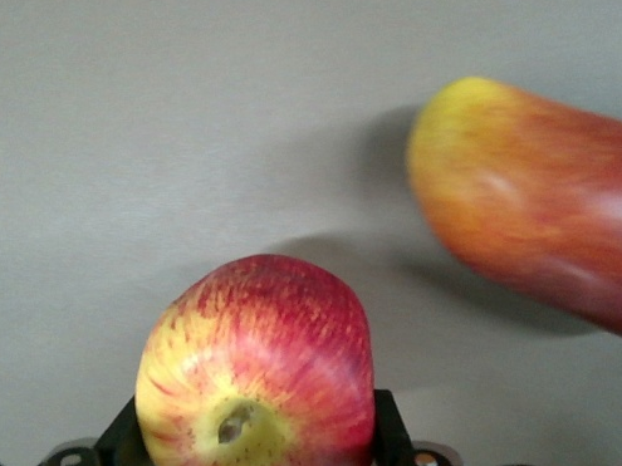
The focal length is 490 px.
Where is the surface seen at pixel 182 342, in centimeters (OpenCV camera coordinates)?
(-3.2, 2.8, 12.1)

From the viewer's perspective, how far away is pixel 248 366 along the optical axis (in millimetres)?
117

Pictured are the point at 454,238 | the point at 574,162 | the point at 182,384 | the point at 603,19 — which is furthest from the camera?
the point at 603,19

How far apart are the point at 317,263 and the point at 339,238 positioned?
0.014m

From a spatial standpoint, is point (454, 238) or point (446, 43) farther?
point (446, 43)

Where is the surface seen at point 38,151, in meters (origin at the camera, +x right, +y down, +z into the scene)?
(-0.120, -0.036, 0.209)

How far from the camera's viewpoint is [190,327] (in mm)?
123

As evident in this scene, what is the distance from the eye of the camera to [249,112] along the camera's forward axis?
20.1 cm

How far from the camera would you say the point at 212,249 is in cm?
20.8

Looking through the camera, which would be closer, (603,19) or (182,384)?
(182,384)

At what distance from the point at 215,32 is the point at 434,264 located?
131 millimetres

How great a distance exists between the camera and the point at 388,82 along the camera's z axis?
0.196 metres

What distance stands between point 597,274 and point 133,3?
7.83 inches

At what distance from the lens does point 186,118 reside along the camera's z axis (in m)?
0.203

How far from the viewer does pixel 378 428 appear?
0.434 ft

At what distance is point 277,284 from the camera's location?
13.0 centimetres

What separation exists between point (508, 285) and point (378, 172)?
6.7 cm
